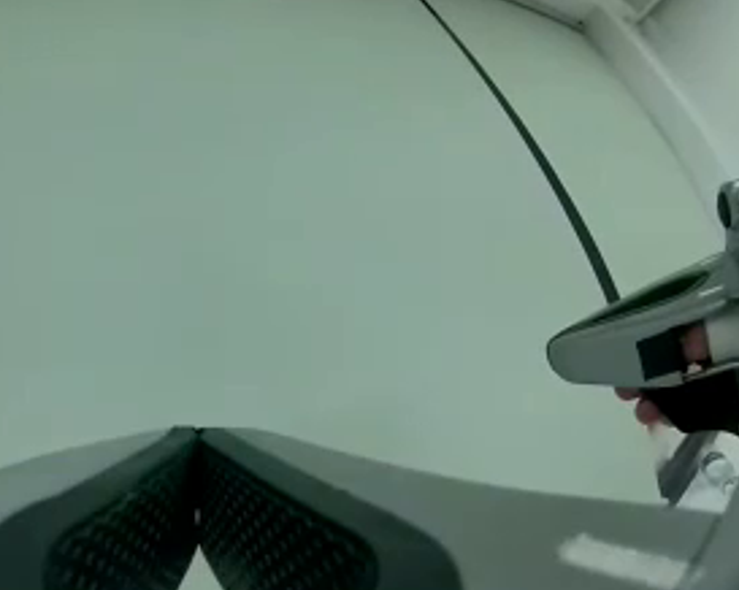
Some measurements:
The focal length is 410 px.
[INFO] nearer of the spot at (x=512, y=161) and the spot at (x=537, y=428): spot at (x=537, y=428)
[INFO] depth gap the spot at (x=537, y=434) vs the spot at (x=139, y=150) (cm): 26
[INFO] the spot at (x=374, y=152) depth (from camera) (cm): 83
